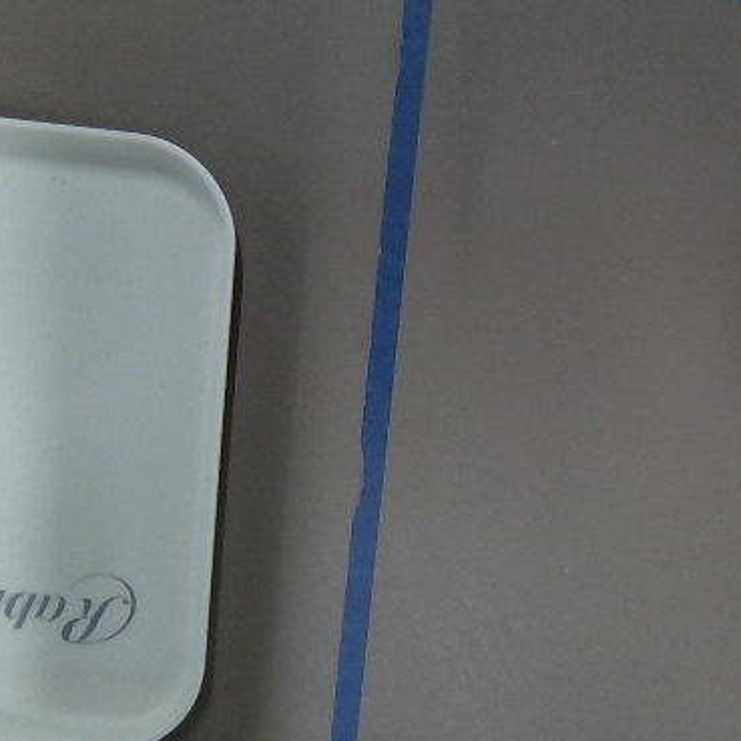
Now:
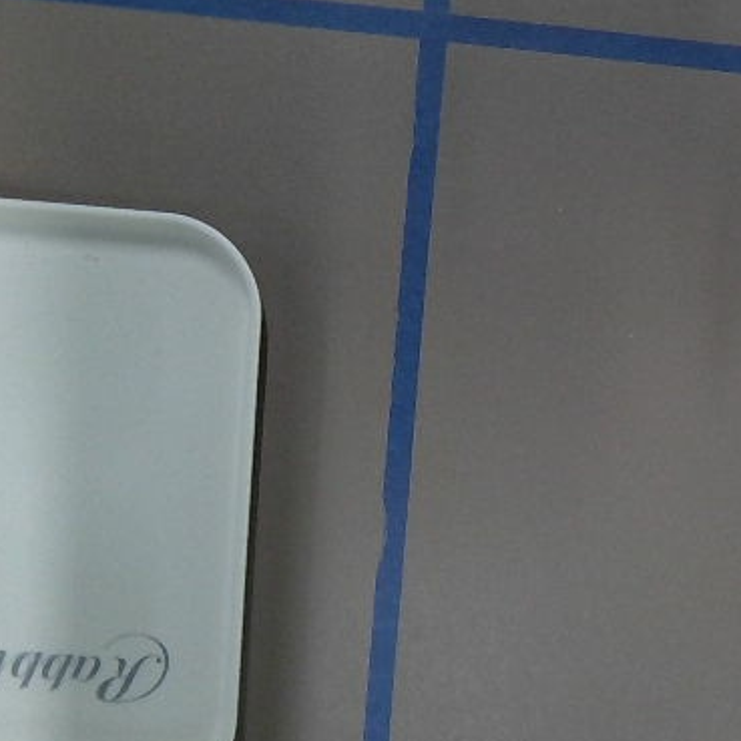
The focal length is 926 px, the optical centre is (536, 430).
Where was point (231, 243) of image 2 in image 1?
[206, 169]
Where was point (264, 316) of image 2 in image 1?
[238, 246]
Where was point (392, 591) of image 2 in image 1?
[368, 538]
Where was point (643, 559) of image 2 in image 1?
[629, 512]
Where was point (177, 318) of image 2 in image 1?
[149, 246]
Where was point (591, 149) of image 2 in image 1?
[587, 79]
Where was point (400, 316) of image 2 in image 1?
[382, 251]
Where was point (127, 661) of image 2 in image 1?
[93, 602]
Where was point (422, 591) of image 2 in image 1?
[399, 539]
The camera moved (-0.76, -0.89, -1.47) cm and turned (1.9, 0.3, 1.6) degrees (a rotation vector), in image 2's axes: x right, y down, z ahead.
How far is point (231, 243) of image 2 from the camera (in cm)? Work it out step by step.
Match in image 1: (206, 169)
Lens distortion: small
With the camera's turn undone = (206, 169) rotated by (-1.9, -0.3, -1.6) degrees = (197, 211)
Disparity in x = 197 - 231 = -34 px
Pixels from centre = 197 - 536 = -339 px
Depth = (focal length * move right - pixels from centre * move ahead) / disparity = (926 * (-0.76) - (-339) * (-1.47)) / (-34) = (-703.76 - 498.33) / (-34) = -1202.09 / (-34) = 35.4 cm
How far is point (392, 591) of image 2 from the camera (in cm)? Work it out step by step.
Match in image 1: (368, 538)
Lens distortion: small
With the camera's turn undone = (368, 538) rotated by (-1.9, -0.3, -1.6) degrees = (366, 574)
Disparity in x = 366 - 392 = -26 px
Pixels from centre = 366 - 536 = -170 px
Depth = (focal length * move right - pixels from centre * move ahead) / disparity = (926 * (-0.76) - (-170) * (-1.47)) / (-26) = (-703.76 - 249.9) / (-26) = -953.66 / (-26) = 36.7 cm
